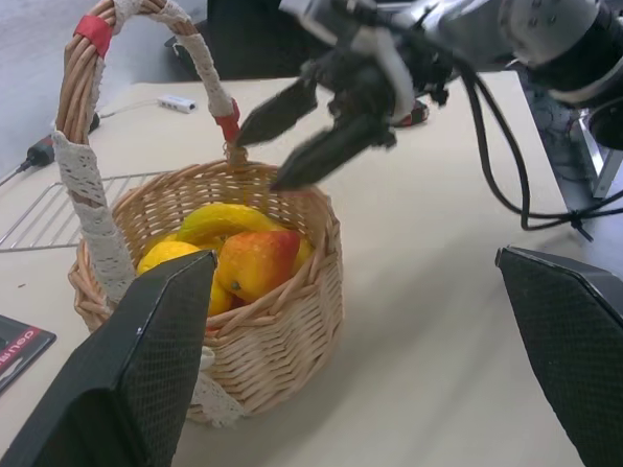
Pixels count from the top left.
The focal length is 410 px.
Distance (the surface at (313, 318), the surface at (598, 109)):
26cm
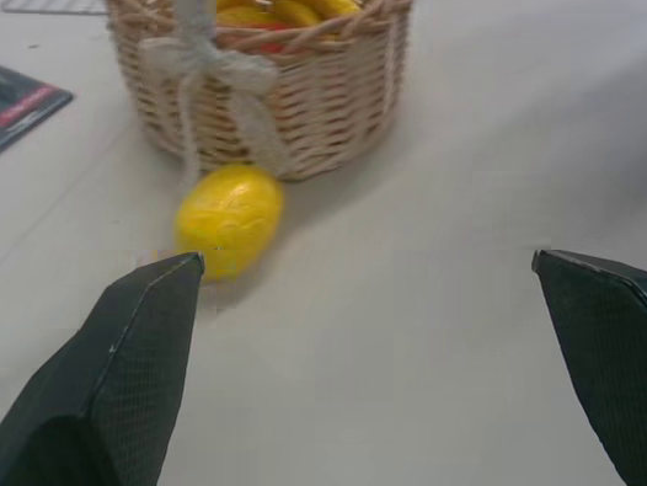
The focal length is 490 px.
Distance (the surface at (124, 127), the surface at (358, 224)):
21cm
